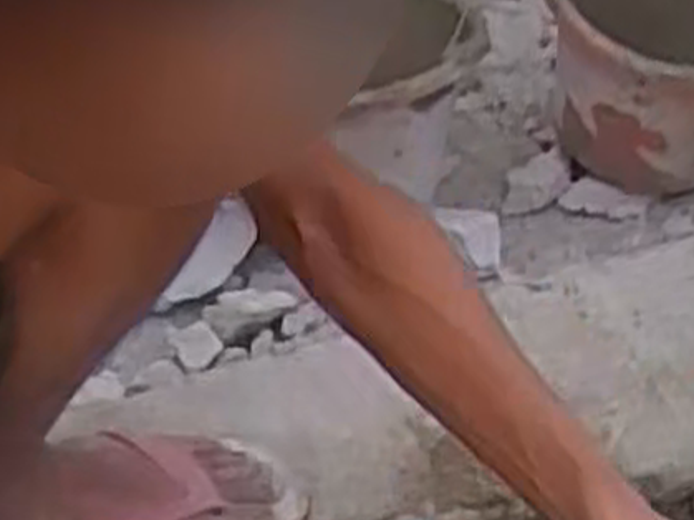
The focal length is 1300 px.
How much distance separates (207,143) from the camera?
492 millimetres

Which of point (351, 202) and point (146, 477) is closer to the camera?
point (351, 202)

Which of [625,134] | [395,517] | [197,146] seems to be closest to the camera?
[197,146]

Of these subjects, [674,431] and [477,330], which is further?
[674,431]

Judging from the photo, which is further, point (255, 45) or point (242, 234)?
point (242, 234)

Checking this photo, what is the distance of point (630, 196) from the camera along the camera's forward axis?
1.161 metres

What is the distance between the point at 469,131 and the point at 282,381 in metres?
0.456

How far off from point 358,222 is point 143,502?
0.277 m

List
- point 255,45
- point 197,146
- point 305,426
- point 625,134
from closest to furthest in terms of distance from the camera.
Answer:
point 255,45, point 197,146, point 305,426, point 625,134

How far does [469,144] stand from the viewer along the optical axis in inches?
53.32

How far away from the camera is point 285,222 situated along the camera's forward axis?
27.87 inches

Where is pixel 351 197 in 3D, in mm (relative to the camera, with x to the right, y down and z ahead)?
(3, -32, 664)

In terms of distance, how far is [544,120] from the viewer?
4.259 ft

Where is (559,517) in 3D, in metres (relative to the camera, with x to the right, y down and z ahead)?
(0.104, 0.127, 0.633)

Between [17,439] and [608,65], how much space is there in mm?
562

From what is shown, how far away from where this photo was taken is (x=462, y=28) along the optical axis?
110.0 cm

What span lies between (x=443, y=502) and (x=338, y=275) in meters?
0.226

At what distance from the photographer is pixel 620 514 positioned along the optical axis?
0.605 m

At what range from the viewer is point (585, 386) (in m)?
0.912

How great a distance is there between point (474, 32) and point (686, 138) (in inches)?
7.88

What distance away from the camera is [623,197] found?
1.159 metres

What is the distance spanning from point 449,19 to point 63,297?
0.610 m

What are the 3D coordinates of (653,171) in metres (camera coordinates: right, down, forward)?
(0.269, -0.078, 1.123)
